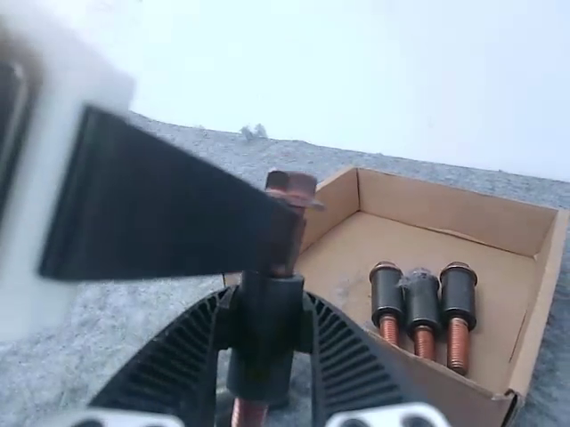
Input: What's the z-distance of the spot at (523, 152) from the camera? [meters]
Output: 0.370
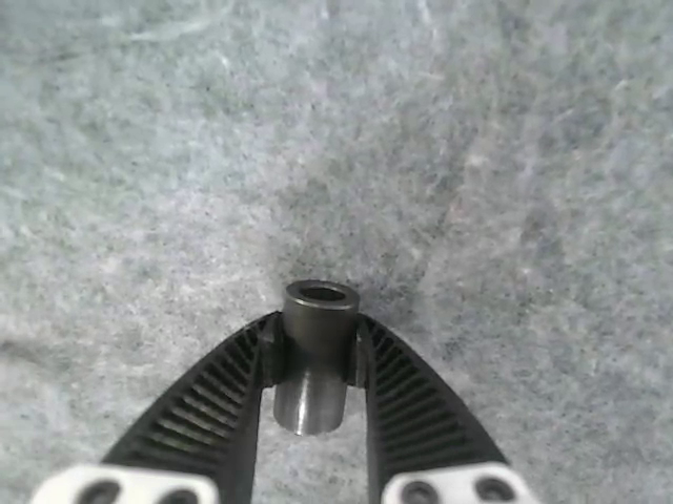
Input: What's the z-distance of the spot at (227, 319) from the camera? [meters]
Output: 0.128
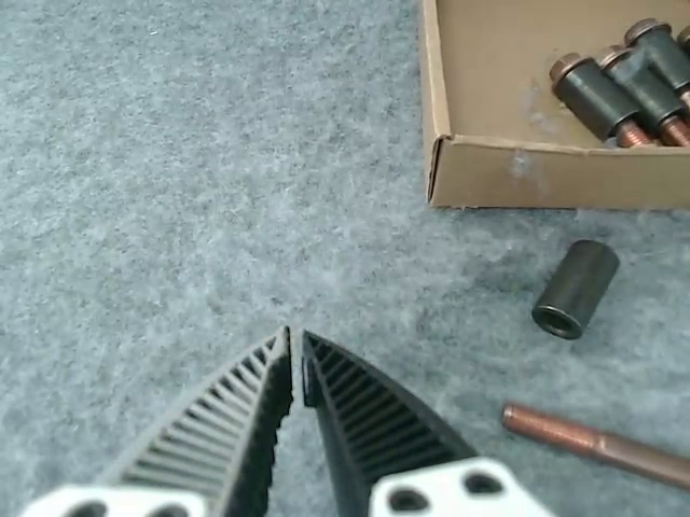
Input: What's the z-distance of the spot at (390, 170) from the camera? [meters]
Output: 0.208
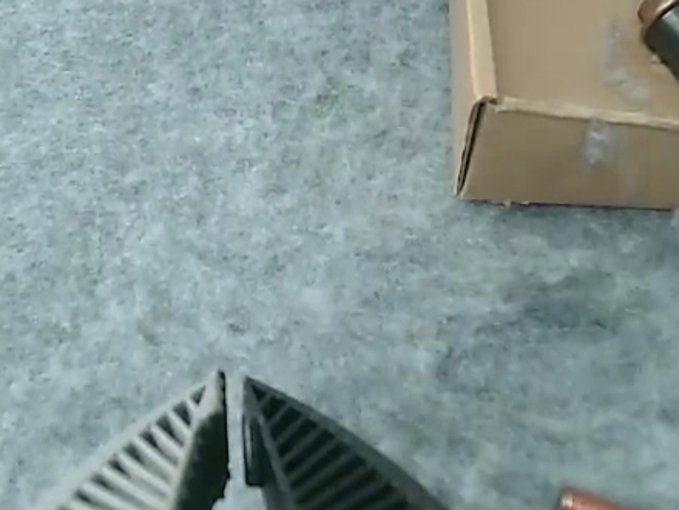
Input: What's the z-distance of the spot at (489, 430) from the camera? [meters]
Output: 0.168
